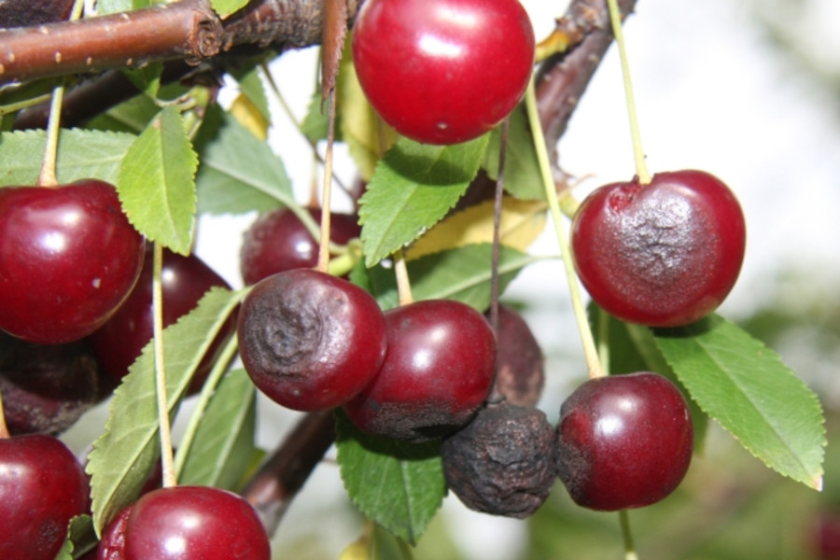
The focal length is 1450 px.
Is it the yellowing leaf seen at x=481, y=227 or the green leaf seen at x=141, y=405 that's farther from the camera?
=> The yellowing leaf
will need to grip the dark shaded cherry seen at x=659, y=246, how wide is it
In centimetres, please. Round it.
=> 2 cm
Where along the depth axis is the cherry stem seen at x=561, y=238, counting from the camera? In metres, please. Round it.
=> 0.16 m
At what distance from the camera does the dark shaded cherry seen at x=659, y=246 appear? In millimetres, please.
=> 155 mm
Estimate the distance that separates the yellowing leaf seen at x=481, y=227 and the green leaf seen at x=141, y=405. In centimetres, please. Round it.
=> 6 cm
